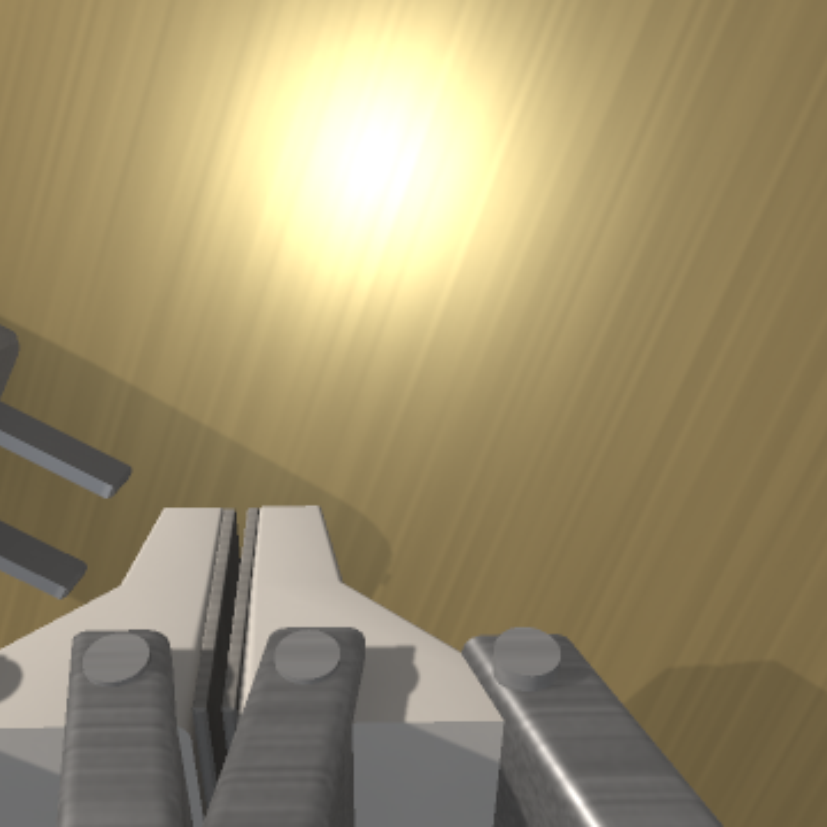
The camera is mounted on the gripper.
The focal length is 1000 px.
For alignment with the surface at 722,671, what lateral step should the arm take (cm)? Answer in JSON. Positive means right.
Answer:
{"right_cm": 5.2}
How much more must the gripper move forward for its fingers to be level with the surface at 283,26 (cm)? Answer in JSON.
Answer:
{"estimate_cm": 3.7}
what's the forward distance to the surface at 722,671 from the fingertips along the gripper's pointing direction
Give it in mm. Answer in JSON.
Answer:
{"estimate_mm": 11}
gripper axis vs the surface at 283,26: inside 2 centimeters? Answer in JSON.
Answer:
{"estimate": false}
